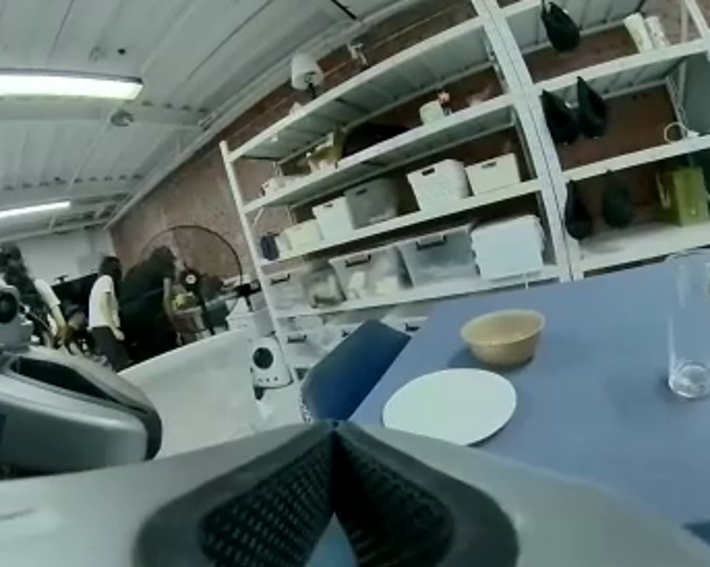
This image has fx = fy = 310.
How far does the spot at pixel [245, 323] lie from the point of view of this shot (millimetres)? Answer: 2736
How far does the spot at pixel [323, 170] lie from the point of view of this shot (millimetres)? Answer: 1808
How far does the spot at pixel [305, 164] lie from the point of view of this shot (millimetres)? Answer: 2528
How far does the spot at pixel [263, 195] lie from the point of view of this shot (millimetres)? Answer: 2219
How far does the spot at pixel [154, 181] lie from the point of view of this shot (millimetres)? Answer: 3673
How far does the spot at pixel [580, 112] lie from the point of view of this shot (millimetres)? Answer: 1086
